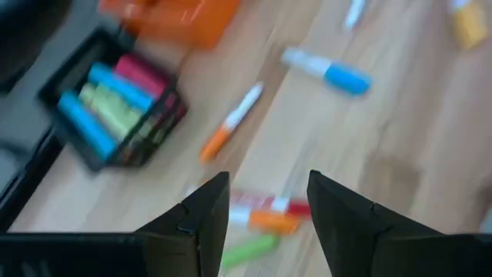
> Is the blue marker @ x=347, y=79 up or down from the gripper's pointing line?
In the tool frame, the vertical direction toward the blue marker @ x=347, y=79 is up.
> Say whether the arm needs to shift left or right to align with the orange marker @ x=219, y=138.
That's left.
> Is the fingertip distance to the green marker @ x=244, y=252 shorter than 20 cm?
Yes.
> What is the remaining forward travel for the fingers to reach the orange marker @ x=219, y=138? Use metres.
0.119 m.
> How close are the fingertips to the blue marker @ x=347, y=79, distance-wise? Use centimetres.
14.2 cm, roughly.
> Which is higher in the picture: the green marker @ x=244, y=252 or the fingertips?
The fingertips are higher in the picture.
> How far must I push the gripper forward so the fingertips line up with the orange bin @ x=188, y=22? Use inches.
6.3 in from the fingertips.
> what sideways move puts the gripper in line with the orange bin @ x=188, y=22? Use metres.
Maybe 0.066 m left.
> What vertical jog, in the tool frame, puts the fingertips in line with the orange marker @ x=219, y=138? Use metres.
You'd move 0.020 m down.
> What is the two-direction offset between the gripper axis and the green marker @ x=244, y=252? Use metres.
Move the gripper 0.012 m left and 0.090 m down.
